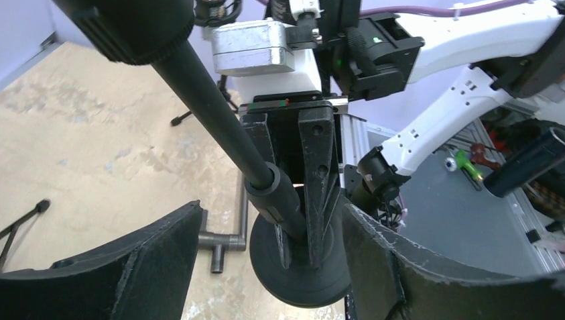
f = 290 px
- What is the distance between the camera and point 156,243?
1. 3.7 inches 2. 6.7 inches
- 1
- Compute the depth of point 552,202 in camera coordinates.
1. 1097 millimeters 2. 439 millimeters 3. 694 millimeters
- 1
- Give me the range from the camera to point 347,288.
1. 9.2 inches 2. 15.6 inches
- 1
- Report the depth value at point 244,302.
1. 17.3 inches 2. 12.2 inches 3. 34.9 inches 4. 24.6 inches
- 1
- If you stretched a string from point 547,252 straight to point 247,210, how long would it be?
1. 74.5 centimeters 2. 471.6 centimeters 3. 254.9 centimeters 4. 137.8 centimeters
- 1
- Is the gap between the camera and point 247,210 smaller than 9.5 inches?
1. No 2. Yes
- 1
